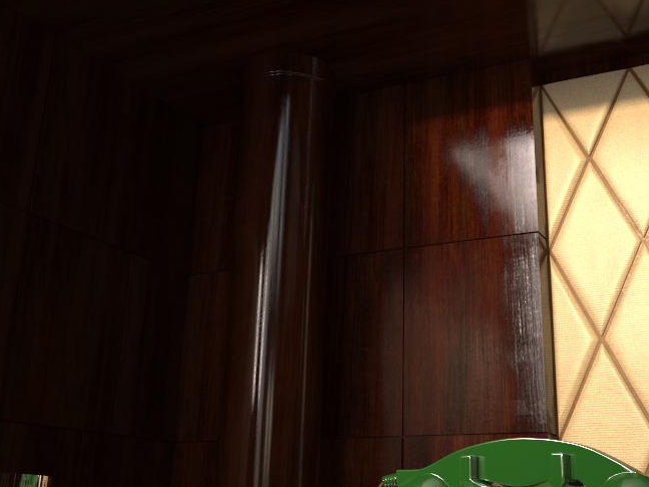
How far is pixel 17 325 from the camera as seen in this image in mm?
2663

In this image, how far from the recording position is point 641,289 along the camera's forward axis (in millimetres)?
2623

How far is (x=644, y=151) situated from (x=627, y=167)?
72 mm

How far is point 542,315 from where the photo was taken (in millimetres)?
2662

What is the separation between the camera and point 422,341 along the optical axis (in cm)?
283

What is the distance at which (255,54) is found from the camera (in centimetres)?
298

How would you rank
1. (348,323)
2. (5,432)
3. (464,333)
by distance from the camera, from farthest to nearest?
(348,323) → (464,333) → (5,432)

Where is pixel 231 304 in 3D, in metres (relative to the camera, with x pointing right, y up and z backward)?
(-0.29, -0.19, -2.80)

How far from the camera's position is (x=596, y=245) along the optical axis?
2727mm

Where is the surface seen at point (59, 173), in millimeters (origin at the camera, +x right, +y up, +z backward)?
(-837, 224, -2864)

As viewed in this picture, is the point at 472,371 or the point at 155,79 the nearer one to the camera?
the point at 472,371

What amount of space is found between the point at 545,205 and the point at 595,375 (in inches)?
22.4

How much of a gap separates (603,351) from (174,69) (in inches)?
67.5

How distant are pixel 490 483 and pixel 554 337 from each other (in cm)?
222

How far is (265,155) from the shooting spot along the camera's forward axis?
2.87 metres

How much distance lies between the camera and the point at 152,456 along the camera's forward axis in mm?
3109

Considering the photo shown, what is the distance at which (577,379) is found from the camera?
104 inches

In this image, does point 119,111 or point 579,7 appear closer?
point 579,7

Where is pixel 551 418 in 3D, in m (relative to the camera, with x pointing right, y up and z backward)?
(0.67, -0.51, -2.61)

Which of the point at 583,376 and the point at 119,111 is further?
the point at 119,111

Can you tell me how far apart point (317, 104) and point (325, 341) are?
2.61ft

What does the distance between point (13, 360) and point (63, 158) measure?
0.66 m

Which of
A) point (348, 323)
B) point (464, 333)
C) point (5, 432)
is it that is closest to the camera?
point (5, 432)
